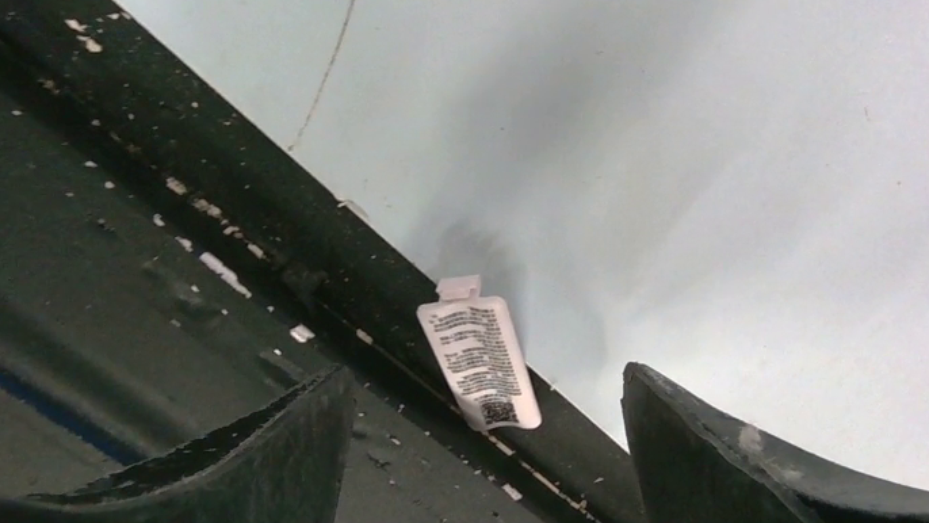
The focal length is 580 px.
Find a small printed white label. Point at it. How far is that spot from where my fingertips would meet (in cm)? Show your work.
Where the fingertips would meet: pixel (487, 371), depth ≈ 14.9 cm
Small printed white label: pixel (466, 321), depth ≈ 15.4 cm
Ahead = object depth - fingertip depth = 15.4 - 14.9 = 0.5 cm
Right of the fingertips ≈ -0.6 cm
Down from the fingertips ≈ -1.3 cm
Straight-line distance = √(ahead² + right² + down²) = √(0.5² + (-0.6)² + (-1.3)²) = 1.5 cm
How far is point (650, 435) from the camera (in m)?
0.119
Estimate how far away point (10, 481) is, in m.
0.156
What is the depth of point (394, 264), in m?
0.159
